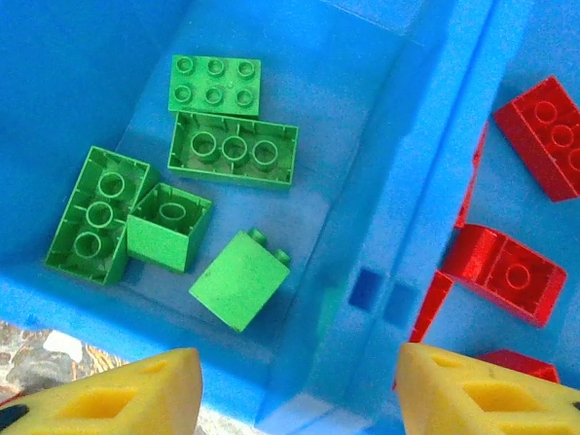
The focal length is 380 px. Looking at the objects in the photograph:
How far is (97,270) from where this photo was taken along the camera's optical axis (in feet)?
0.631

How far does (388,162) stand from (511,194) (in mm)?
147

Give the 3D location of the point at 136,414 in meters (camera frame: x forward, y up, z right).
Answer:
(0.061, -0.032, -0.025)

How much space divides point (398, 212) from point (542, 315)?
14.5cm

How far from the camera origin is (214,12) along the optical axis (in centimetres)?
22.9

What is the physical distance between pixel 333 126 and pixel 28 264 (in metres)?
0.171

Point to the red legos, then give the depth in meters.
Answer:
[552,137], 0.210 meters

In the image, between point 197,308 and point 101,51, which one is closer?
point 101,51

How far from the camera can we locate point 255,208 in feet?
0.705

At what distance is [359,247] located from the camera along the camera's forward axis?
109mm

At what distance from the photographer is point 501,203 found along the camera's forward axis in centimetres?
22.3

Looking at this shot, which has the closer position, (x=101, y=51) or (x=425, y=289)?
(x=425, y=289)

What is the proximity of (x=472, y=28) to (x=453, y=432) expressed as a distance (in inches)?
4.43

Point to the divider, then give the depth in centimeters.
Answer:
[440,181], 10.9 centimeters

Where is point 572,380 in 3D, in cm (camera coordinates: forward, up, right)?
(21.1, -9.3, 16.1)

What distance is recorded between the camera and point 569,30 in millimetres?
196

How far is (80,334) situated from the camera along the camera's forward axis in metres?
0.154

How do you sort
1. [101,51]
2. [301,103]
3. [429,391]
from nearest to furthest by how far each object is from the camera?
1. [429,391]
2. [101,51]
3. [301,103]

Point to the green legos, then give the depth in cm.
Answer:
(234, 150), 20.5 cm

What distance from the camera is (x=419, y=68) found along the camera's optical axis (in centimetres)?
13.8
